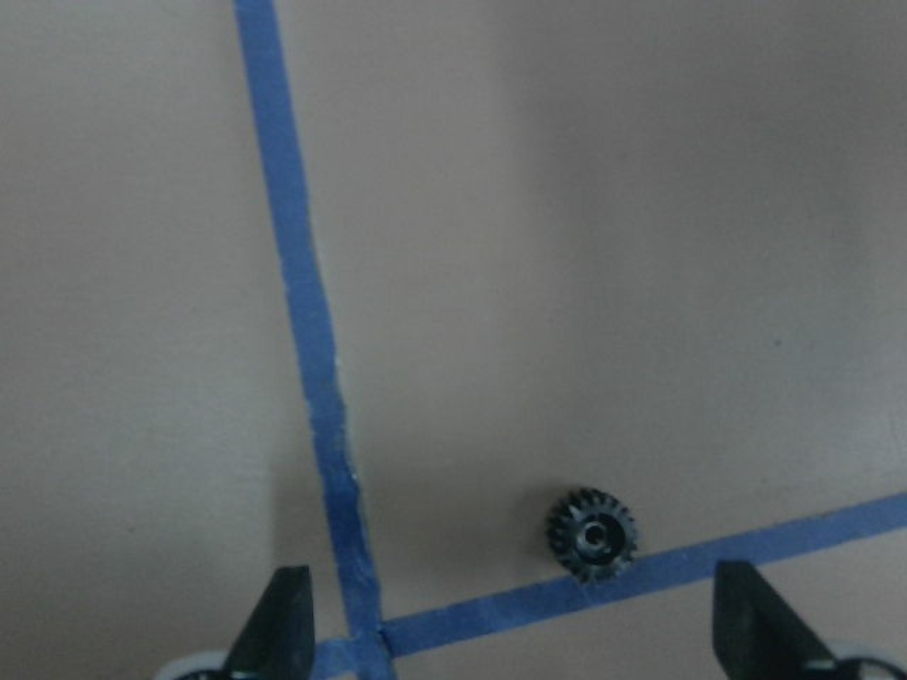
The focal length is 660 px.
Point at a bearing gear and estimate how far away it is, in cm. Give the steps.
Pixel: (590, 524)
Edges: (572, 494), (613, 576)
Size in pixels = √((613 − 572)² + (576 − 494)²) = 92 px
Physical size ≈ 2.4 cm
Distance = focal length × physical size / size in pixels = 660 × 2.4 / 92 = 17.2 cm
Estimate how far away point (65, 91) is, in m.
0.162
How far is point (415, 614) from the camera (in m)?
0.170
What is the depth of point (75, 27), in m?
0.162
